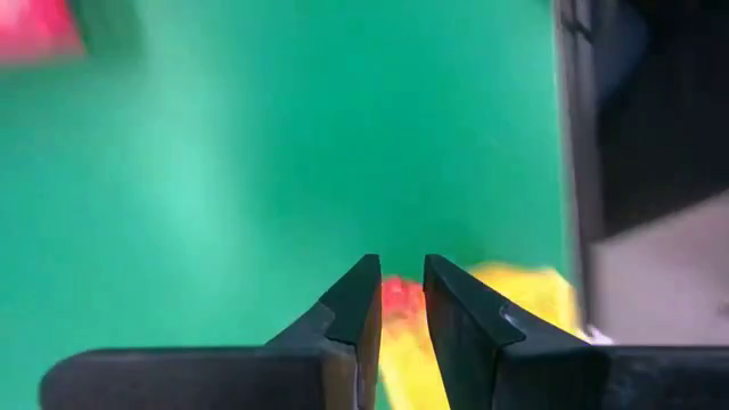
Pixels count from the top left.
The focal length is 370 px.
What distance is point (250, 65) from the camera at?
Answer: 8.6 inches
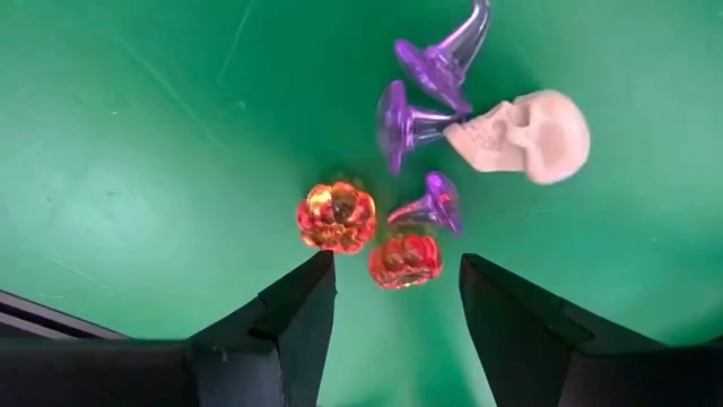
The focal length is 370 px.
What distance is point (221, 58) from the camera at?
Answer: 3.2 inches
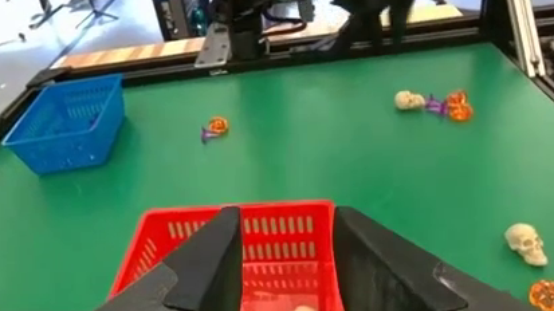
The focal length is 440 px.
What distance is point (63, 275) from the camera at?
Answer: 14.8 inches
